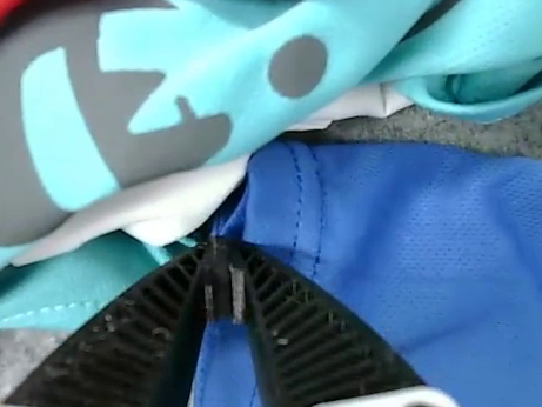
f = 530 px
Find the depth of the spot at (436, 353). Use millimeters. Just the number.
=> 136
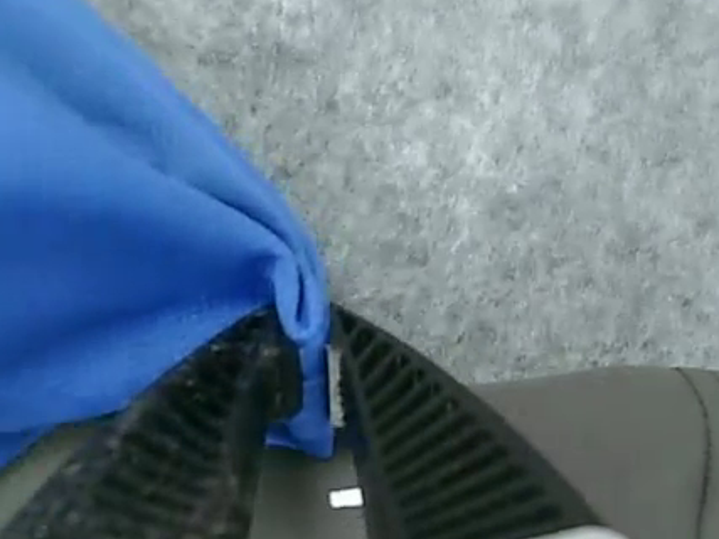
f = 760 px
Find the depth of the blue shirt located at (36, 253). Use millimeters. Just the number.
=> 122
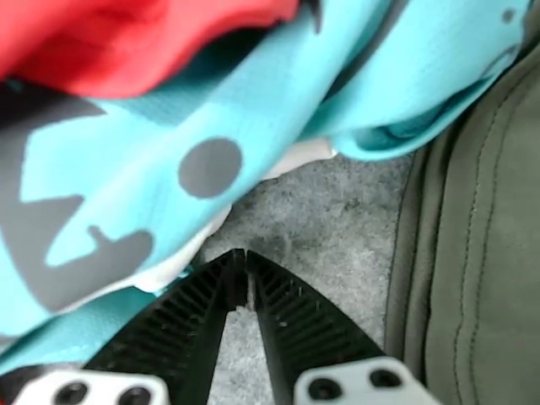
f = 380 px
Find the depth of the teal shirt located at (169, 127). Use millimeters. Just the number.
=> 67
